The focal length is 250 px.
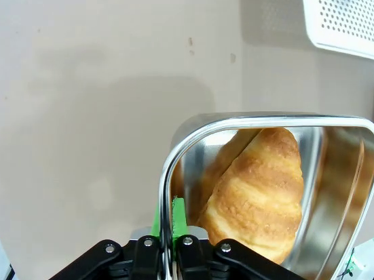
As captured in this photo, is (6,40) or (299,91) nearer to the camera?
(6,40)

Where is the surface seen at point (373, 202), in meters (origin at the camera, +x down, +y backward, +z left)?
(0.140, -0.442, -0.432)

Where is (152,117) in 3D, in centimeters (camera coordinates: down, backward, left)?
(-2.8, -30.0, 4.2)

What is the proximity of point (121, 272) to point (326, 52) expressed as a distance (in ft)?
1.29

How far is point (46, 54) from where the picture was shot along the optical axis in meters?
0.25

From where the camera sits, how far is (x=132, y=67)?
28.1 centimetres

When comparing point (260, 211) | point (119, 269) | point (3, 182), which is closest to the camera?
point (119, 269)

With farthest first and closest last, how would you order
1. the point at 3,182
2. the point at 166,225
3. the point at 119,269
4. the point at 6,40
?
the point at 3,182
the point at 6,40
the point at 166,225
the point at 119,269

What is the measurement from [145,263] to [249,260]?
0.04m

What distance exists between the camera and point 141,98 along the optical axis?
0.29 metres

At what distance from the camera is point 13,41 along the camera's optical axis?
0.24m

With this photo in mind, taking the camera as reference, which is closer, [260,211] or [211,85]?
[260,211]

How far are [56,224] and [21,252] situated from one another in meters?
0.10

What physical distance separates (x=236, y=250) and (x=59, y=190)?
275mm

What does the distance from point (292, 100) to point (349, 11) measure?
0.696ft

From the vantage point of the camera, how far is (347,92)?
353mm

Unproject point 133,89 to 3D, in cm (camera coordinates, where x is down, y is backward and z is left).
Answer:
(-6.1, -28.7, 6.3)

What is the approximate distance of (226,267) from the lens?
3.78 inches

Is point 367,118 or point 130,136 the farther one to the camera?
point 367,118

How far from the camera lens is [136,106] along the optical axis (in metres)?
0.29

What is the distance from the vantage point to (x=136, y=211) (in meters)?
0.33

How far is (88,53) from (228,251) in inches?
10.32

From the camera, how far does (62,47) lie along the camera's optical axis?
256mm
